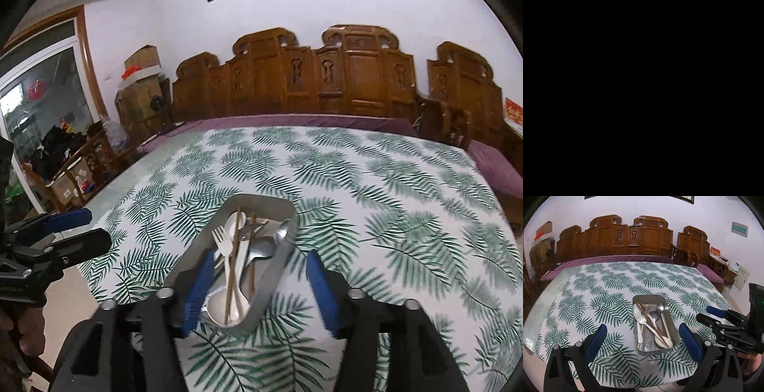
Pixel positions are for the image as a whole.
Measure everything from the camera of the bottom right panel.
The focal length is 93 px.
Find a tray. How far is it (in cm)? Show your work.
Location: (671, 321)
Endpoints: (633, 326), (673, 321)
Size in the image = √((673 − 633)² + (326 − 321)²) = 40 px
Real size ≈ 13.5 cm
Depth = focal length × real size / size in the image = 93 × 13.5 / 40 = 31.4 cm
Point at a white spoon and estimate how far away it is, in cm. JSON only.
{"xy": [659, 343], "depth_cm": 24.9}
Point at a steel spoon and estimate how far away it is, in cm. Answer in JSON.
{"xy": [660, 308], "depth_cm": 35.3}
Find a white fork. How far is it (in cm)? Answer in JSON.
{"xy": [639, 316], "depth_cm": 31.2}
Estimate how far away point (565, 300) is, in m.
0.362
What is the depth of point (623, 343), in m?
0.259
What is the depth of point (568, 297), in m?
0.378
